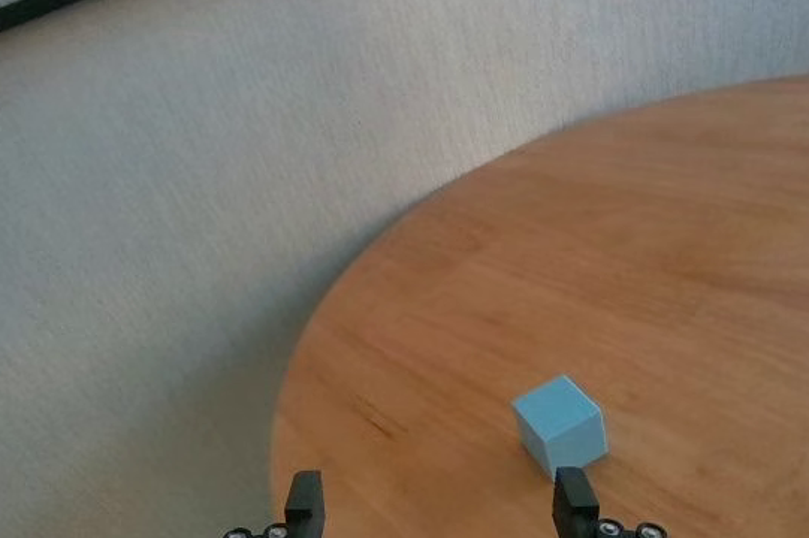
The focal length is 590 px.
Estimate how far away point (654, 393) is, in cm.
29.4
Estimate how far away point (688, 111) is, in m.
0.516
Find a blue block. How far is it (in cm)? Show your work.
Location: (558, 426)
Edge pixels: (541, 385), (582, 466)
Apparent size = sqrt((582 - 541)**2 + (466 - 385)**2) = 91 px
Real size ~ 4.2 cm
Depth = focal length * real size / apparent size = 590 * 4.2 / 91 = 27.2 cm
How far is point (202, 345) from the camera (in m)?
0.543
